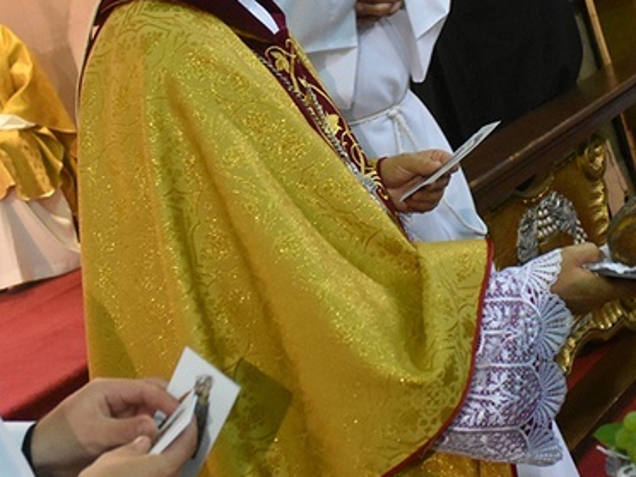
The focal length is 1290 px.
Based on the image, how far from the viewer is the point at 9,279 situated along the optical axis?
23.1 feet

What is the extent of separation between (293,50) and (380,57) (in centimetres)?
48

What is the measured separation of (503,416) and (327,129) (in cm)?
64

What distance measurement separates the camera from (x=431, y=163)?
242cm

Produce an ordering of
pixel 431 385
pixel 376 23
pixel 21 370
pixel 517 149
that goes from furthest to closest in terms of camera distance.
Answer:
pixel 21 370 → pixel 517 149 → pixel 376 23 → pixel 431 385

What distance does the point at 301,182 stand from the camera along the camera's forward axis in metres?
2.08

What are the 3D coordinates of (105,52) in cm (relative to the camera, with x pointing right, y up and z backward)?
(-36, 32, -221)

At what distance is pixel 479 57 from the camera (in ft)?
15.6

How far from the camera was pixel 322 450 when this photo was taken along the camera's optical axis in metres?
2.04

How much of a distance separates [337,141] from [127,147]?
0.42 meters

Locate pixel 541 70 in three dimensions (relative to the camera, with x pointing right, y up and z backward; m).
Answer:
(0.83, 0.62, -4.74)

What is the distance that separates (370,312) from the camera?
6.55ft

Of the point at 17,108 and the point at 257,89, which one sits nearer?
the point at 257,89

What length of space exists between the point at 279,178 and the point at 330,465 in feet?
1.50

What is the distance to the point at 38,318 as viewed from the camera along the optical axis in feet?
19.3

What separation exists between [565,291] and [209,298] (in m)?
0.57

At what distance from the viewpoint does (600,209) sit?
454 centimetres

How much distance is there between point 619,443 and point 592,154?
2.99 m

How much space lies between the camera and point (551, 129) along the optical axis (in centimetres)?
376

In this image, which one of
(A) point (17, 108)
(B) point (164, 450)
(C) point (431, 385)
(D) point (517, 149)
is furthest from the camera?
(A) point (17, 108)

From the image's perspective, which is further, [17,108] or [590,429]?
[17,108]

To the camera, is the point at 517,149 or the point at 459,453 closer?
the point at 459,453

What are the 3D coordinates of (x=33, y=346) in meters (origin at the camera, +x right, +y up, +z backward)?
(-1.11, -0.42, -5.16)
